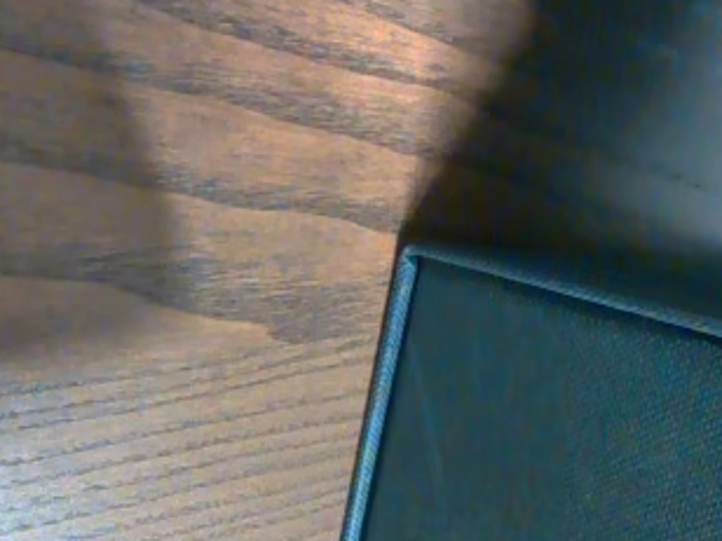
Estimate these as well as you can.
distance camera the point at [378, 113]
13.6cm
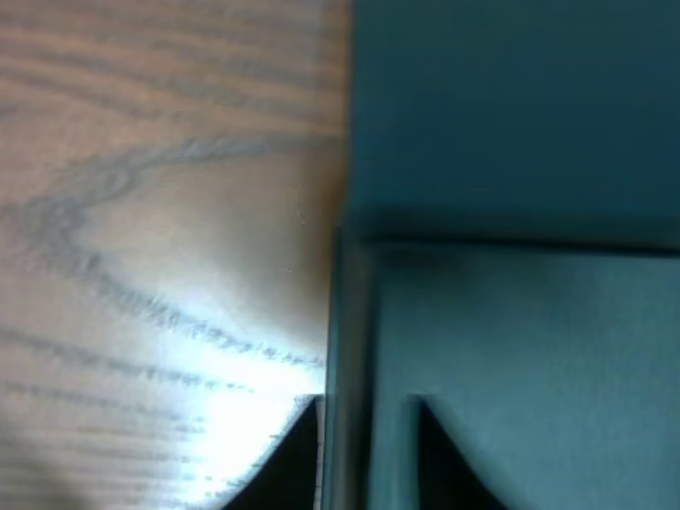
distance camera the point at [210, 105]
14.3cm
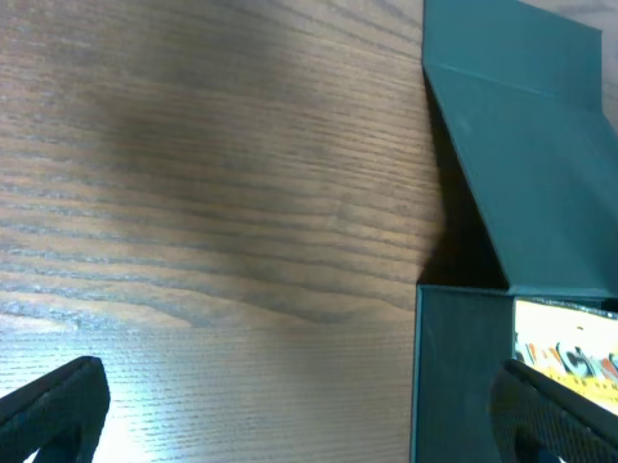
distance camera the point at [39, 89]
21.5cm
